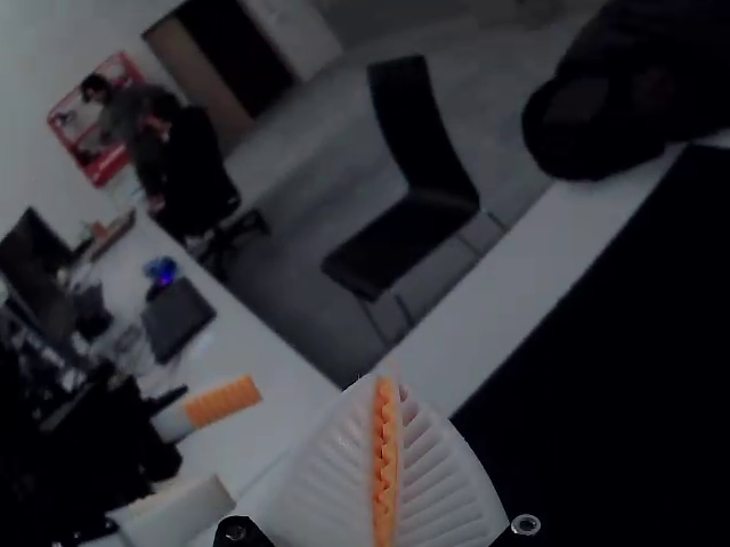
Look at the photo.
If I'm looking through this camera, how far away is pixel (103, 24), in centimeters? Maybe 395.5 cm.
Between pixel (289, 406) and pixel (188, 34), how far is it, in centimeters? About 466.6 cm apart.
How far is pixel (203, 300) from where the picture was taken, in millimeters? I'd estimate 1405 mm.
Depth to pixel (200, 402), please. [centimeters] It's 28.1 cm away.
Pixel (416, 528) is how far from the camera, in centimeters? Maybe 10.7 cm.
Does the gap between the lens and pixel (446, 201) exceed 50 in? yes
